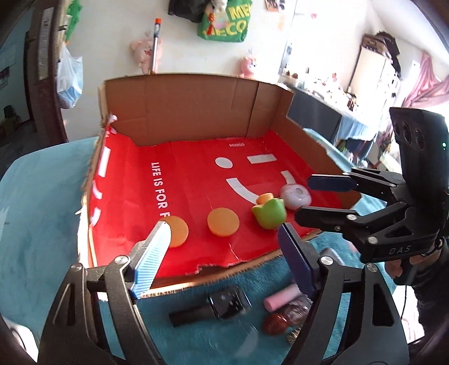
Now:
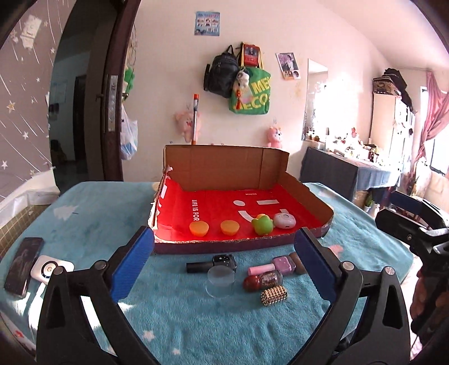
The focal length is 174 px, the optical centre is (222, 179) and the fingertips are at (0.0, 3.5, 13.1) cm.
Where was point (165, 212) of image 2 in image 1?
[111, 206]
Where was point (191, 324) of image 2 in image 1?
out of view
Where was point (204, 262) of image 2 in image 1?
[198, 307]
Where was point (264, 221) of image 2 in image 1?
[276, 210]
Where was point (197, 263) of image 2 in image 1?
[187, 311]
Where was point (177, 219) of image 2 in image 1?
[132, 213]
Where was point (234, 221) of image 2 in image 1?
[229, 210]
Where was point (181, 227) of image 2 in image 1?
[141, 228]
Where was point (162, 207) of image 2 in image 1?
[104, 198]
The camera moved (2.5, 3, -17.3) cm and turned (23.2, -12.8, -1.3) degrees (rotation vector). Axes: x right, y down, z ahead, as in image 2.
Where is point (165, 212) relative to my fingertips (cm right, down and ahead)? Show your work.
Same point in image 1: (111, 206)
Lens distortion: large, but it has little effect on this depth
With the camera's turn undone = (111, 206) rotated by (-23.2, 12.8, 1.3) degrees = (147, 277)
Parallax in y = 277 - 212 = 65 px
Pixels from centre = 277 - 179 = 98 px
Depth = (focal length * move down - pixels from centre * move ahead) / parallax = (174 * 3 - 98 * (-17.3)) / 65 = (522 - (-1695.4)) / 65 = 2217.4 / 65 = 34.1 cm
Right of the camera ~ -11.8 cm
Down from the camera ~ 6.9 cm
Offset = (right, down, depth) - fingertips = (-11.8, 6.9, 34.1) - (0.0, 3.5, 13.1) = (-11.8, 3.4, 21.0) cm
Would closing now pinch that exact spot? no
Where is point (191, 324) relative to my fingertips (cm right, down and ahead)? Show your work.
Same point in image 1: out of view, so can't triangulate
Estimated depth ~ 15.2 cm
Right of the camera ~ -3.8 cm
Down from the camera ~ 17.6 cm
Offset = (right, down, depth) - fingertips = (-3.8, 17.6, 15.2) - (0.0, 3.5, 13.1) = (-3.8, 14.1, 2.1) cm
Would closing now pinch that exact spot? no
